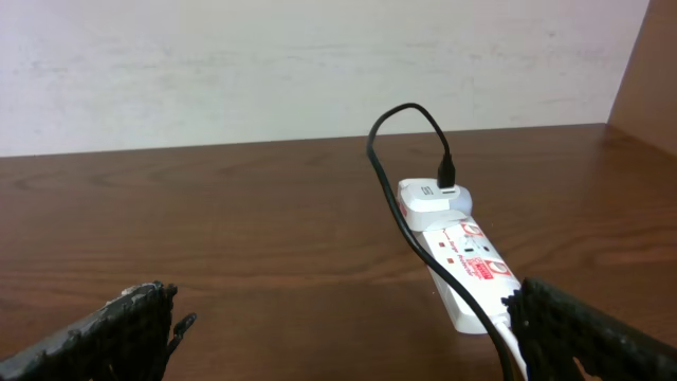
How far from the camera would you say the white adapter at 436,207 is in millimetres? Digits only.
337
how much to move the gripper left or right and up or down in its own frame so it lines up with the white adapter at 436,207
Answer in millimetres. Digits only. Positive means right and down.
(97, 85)
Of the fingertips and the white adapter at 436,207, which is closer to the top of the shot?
the white adapter at 436,207
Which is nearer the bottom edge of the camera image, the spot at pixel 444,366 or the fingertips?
the spot at pixel 444,366
